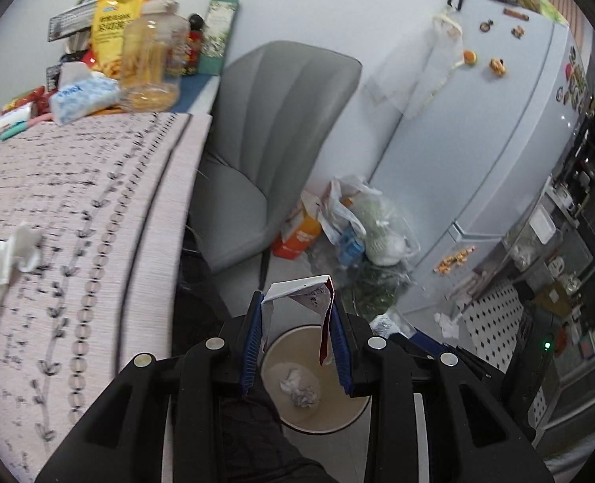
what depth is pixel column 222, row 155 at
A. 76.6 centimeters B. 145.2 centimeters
A
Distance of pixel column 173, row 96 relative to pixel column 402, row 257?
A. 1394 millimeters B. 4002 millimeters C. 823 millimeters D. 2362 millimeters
C
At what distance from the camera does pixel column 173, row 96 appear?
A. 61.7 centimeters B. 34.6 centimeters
B
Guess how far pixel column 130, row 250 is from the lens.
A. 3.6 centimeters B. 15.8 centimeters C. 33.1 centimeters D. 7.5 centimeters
B
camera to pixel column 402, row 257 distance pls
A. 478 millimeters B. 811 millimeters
B
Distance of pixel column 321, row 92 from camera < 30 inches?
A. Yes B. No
A
